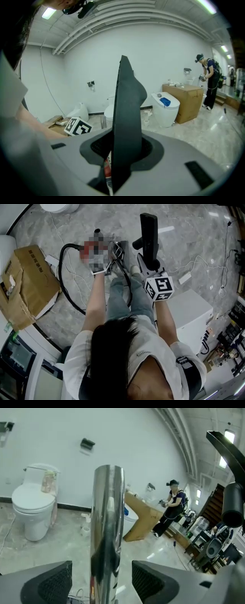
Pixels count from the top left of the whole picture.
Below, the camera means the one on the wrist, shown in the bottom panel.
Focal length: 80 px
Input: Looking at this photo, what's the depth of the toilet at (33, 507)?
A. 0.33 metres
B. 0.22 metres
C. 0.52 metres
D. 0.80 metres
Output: A. 0.33 metres
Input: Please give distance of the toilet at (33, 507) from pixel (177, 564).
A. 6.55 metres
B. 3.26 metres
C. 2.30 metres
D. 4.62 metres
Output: C. 2.30 metres
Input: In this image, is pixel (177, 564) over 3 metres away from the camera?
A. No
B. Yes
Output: A. No
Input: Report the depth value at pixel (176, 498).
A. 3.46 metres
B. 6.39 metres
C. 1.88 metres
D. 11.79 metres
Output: C. 1.88 metres
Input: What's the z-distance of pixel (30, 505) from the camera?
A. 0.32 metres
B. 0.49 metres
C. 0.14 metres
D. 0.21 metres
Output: A. 0.32 metres
